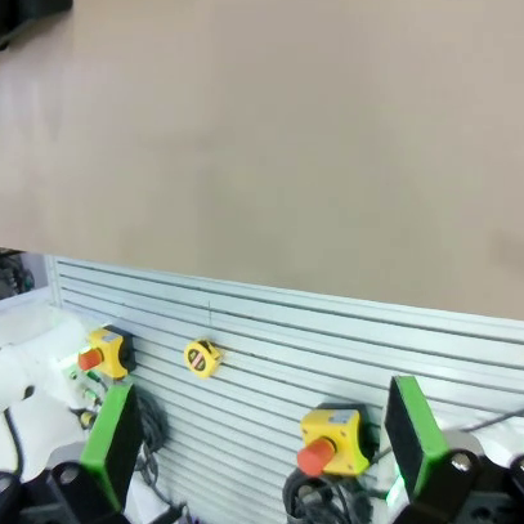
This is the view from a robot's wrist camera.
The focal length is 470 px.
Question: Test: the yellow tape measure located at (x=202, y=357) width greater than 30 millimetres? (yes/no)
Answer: Yes

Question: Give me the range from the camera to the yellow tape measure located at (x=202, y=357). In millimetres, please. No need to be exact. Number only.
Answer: 729

